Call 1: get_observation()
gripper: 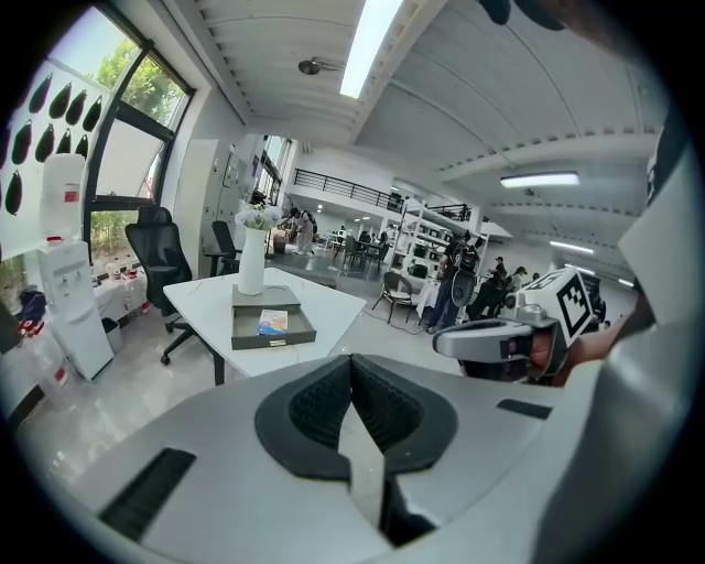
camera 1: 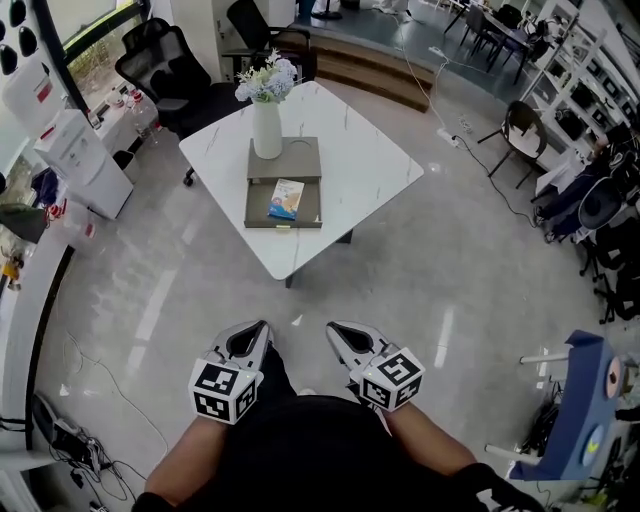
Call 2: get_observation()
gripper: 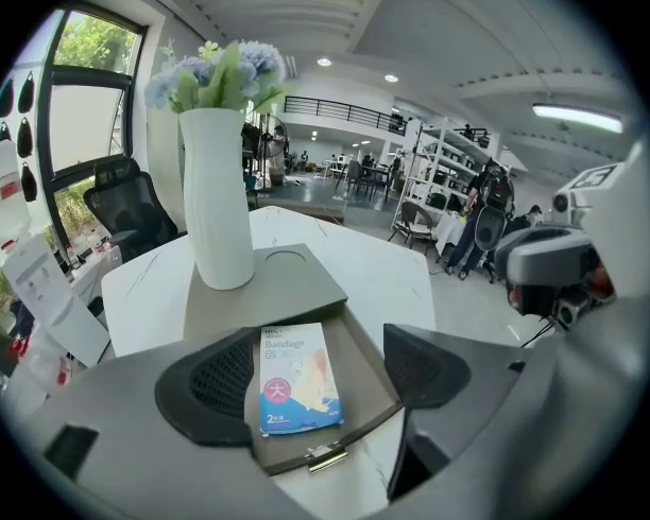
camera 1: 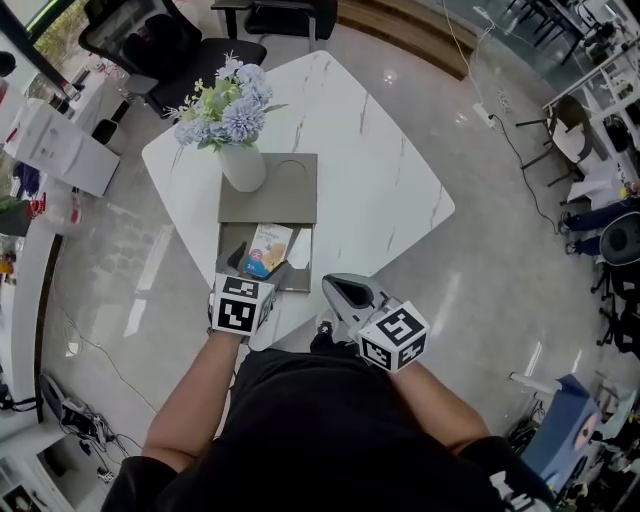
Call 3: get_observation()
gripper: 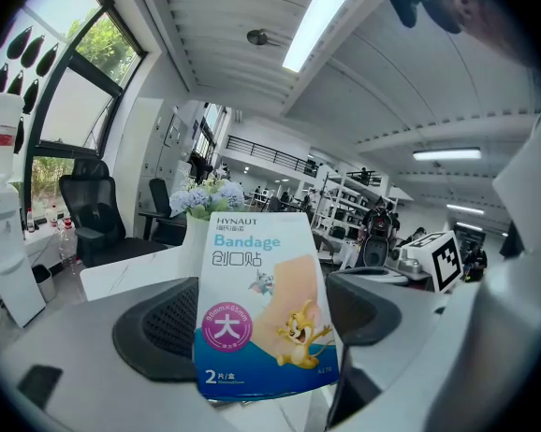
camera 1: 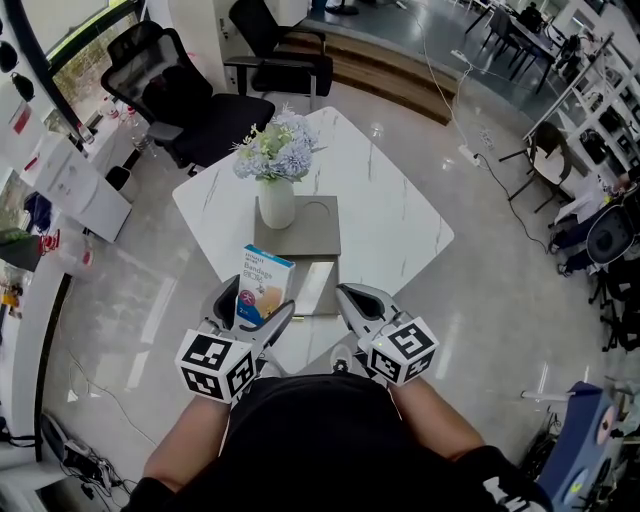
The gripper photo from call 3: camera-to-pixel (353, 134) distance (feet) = 8
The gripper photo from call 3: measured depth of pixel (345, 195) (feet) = 9
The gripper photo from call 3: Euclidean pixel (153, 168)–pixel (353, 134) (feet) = 12
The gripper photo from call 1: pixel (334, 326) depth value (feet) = 2
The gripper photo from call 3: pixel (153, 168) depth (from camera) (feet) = 5
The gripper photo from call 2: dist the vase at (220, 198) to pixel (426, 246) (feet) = 9
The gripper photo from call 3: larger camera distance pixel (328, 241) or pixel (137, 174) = pixel (328, 241)
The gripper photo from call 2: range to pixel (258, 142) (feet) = 9
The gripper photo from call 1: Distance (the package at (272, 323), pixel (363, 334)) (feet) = 5
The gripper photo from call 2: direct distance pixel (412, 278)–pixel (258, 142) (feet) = 13
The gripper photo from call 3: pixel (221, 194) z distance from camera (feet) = 1
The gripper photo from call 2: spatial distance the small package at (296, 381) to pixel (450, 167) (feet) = 11
